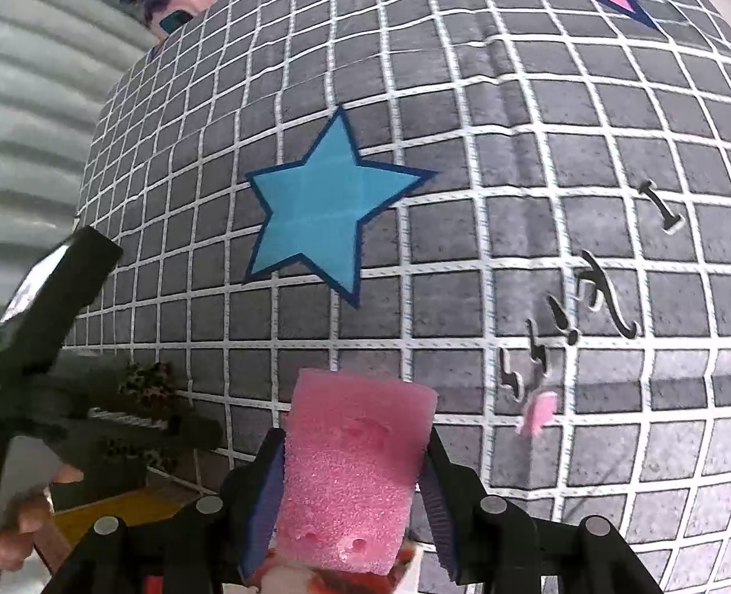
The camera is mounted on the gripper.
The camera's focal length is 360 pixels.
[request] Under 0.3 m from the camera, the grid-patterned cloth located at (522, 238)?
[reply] yes
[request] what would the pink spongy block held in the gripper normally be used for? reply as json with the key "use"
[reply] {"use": "wiping or scrubbing things clean"}
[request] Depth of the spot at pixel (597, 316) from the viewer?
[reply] About 0.148 m.
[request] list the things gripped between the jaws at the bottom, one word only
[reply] sponge
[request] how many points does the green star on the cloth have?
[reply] five, but the star is blue
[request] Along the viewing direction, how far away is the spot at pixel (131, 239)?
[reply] 0.309 m from the camera.
